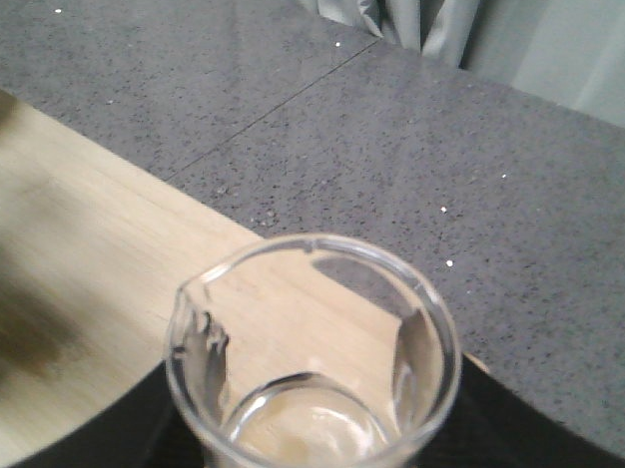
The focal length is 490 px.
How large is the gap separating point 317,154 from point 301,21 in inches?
9.15

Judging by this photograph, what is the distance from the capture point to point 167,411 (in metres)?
0.08

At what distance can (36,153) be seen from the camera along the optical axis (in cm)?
28.7

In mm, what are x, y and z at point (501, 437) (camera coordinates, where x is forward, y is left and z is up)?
(69, -26, -28)

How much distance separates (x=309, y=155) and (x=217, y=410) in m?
0.27

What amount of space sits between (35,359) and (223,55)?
0.32 meters

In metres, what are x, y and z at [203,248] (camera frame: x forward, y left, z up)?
(0.250, 0.056, -0.008)

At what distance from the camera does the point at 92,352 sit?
0.20 meters

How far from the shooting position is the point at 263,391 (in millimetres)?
123

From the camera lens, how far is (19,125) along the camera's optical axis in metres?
0.30

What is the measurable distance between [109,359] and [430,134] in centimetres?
28.7

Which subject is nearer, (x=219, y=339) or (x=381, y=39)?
(x=219, y=339)

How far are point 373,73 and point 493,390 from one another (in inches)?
16.06

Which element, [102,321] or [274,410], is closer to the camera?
[274,410]

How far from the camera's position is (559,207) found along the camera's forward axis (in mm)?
340

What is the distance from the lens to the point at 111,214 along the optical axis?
26.0cm

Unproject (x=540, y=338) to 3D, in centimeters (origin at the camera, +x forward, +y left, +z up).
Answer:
(25.8, -11.9, -5.5)

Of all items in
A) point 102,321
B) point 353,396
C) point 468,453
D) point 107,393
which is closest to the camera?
point 468,453

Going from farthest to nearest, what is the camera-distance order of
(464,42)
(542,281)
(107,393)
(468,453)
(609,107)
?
1. (464,42)
2. (609,107)
3. (542,281)
4. (107,393)
5. (468,453)

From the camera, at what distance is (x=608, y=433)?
22.4cm

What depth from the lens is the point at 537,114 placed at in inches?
16.92

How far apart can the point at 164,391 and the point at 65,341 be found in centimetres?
14.6

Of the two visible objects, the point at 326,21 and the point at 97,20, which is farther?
the point at 326,21
